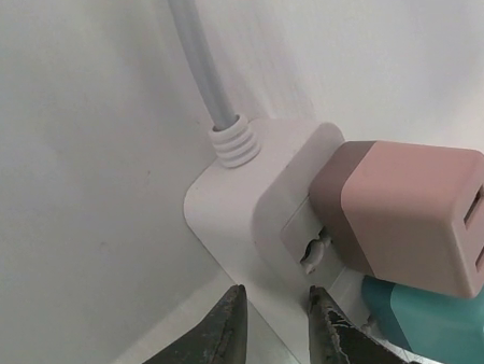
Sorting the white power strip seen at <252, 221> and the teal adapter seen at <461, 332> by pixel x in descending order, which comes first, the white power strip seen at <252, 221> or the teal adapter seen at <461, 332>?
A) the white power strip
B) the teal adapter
B) the teal adapter

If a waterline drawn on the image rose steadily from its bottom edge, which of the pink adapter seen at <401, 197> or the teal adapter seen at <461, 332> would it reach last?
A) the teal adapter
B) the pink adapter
B) the pink adapter

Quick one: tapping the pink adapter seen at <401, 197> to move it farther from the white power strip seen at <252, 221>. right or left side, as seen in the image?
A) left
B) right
A) left

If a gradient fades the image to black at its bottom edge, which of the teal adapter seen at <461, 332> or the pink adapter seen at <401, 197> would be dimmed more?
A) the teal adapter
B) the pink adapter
A) the teal adapter

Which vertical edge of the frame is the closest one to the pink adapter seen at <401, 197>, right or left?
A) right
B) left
A) right

